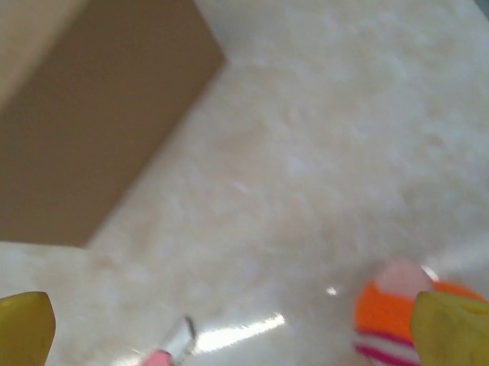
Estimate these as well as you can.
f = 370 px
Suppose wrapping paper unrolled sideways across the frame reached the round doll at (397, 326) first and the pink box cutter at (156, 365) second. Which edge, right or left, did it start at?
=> Right.
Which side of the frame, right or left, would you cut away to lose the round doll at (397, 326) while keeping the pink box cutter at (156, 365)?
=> Right.
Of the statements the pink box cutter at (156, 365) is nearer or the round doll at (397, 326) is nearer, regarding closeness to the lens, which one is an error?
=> The pink box cutter is nearer.
